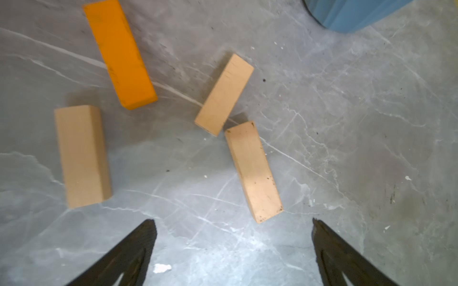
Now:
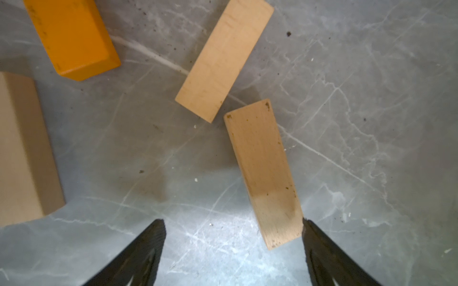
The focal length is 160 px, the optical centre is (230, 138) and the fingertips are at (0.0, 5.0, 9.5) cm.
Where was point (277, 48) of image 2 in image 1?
[257, 89]
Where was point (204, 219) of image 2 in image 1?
[211, 205]
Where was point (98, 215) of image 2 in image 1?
[135, 204]
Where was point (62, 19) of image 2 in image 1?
[127, 74]
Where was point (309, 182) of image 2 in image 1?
[284, 177]
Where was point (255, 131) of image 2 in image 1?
[245, 140]
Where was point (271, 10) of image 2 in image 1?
[252, 68]
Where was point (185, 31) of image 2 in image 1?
[199, 79]
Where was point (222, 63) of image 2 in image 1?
[224, 98]
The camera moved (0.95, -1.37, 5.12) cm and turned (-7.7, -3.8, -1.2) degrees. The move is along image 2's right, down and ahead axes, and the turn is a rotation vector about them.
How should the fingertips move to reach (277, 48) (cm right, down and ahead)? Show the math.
In image 1: (257, 89)
Lens distortion: small
Corrected for the turn = (257, 89) rotated by (7.7, 3.8, 1.2) degrees = (271, 64)
Disparity in y = 64 - 48 = 16 px
Pixels from centre = 64 - 138 = -74 px
Depth = (focal length × move down - pixels from centre × move ahead) / disparity = (160 × (-1.37) - (-74) × 5.12) / 16 = (-219.2 - (-378.88)) / 16 = 159.68 / 16 = 10.0 cm
Right of the camera ≈ 2.9 cm
Down from the camera ≈ -5.3 cm
From the fingertips = (right, down, depth) - fingertips = (2.9, -5.3, 10.0) - (0.0, 5.0, 9.5) = (2.9, -10.3, 0.5) cm
If I closed now, would that point be between the fingertips? no
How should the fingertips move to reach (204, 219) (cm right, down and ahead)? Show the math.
In image 1: (211, 205)
Lens distortion: small
Corrected for the turn = (211, 205) rotated by (7.7, 3.8, 1.2) degrees = (221, 180)
Disparity in y = 180 - 219 = -39 px
Pixels from centre = 180 - 138 = 42 px
Depth = (focal length × move down - pixels from centre × move ahead) / disparity = (160 × (-1.37) - 42 × 5.12) / (-39) = (-219.2 - 215.04) / (-39) = -434.24 / (-39) = 11.1 cm
Right of the camera ≈ -1.8 cm
Down from the camera ≈ 5.2 cm
From the fingertips = (right, down, depth) - fingertips = (-1.8, 5.2, 11.1) - (0.0, 5.0, 9.5) = (-1.8, 0.2, 1.6) cm
If I closed now, would that point be between the fingertips? maybe
